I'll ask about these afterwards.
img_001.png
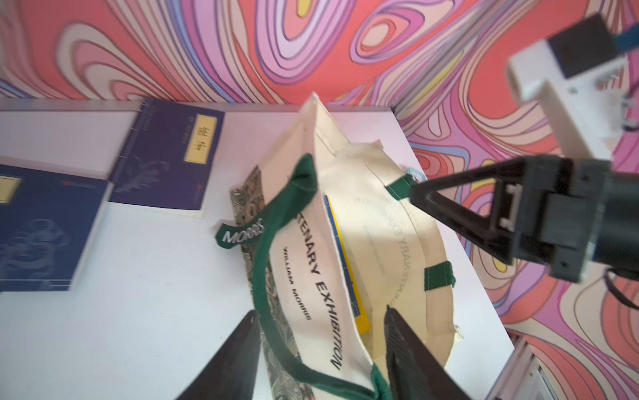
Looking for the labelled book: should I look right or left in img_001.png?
Left
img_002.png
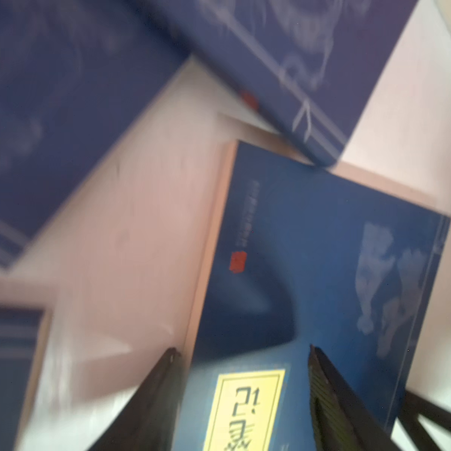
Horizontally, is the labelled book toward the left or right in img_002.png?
Right
